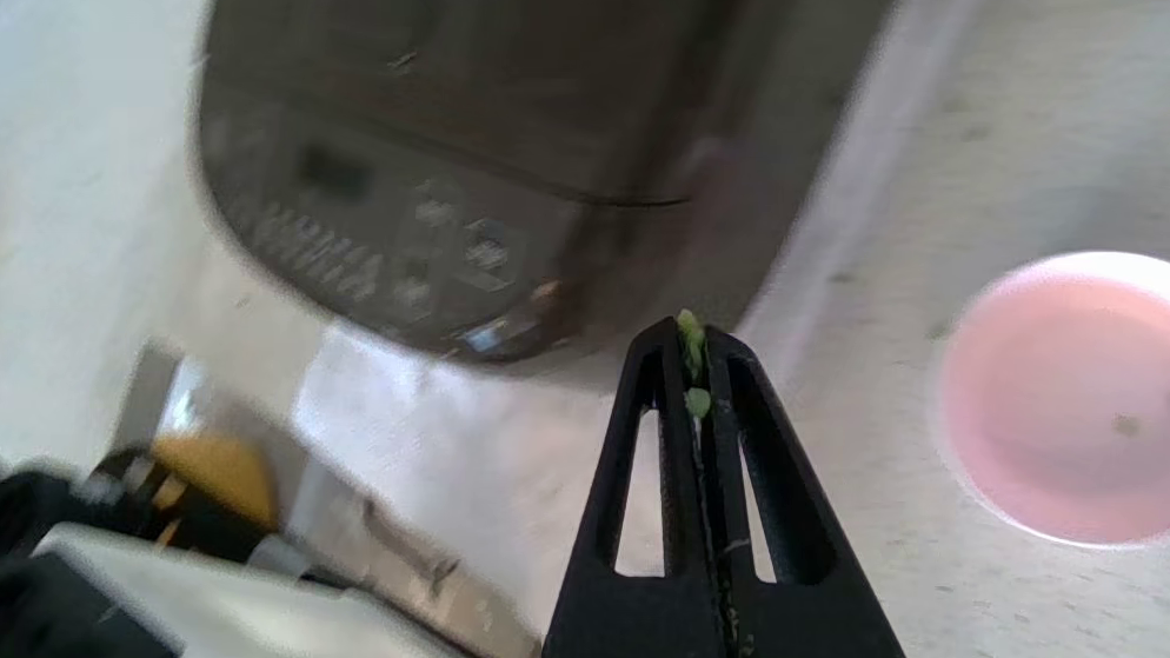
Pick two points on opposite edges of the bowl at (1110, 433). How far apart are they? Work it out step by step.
True span ≈ 12.6 cm
Edges: (1110, 252), (1110, 547)
Span in the image = 547 − 252 = 295 px
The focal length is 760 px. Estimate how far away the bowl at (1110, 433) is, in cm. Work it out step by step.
Depth = focal length × true span / span in the image = 760 × 12.6 / 295 = 32.5 cm
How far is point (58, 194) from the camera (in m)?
0.76
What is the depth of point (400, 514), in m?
0.52
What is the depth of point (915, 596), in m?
0.37
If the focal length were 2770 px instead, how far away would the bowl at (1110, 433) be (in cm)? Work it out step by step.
Depth = focal length × true span / span in the image = 2770 × 12.6 / 295 = 118.3 cm
